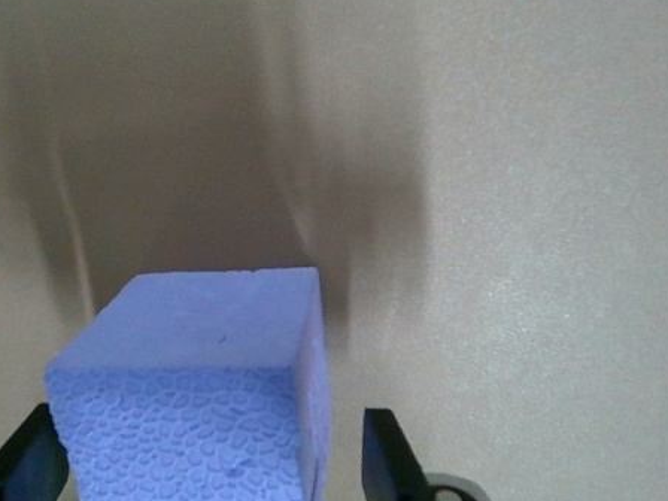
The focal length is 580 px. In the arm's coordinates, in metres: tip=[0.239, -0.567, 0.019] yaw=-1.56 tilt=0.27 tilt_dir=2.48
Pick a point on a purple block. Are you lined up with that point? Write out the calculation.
Purple block: pixel (205, 459)
Where the gripper would land: (215, 444)
Offset right in the image ≈ 0.006 m
Offset up in the image ≈ 0.023 m, ignoring height (the point only appears below the landing spot because of the viewpoint)
Image right, in the arm's axes = (cos(yaw), sin(yaw)) = (cos(-1.56), sin(-1.56)) = (0.011, -1.000)
Image up, in the arm's axes = (-sin(yaw), cos(yaw)) = (1.000, 0.011)
Move = offset right × image right + offset up × image up = 0.006 × (0.011, -1.000) + 0.023 × (1.000, 0.011) = (0.023, -0.006) m
New position = tip + move = (0.239, -0.567) + (0.023, -0.006) = (0.262, -0.573) m
Length of the move = √(0.023² + (-0.006)²) = 0.024 m
Lined up (within 0.02 m)? 0.024 ≥ 0.02, so no
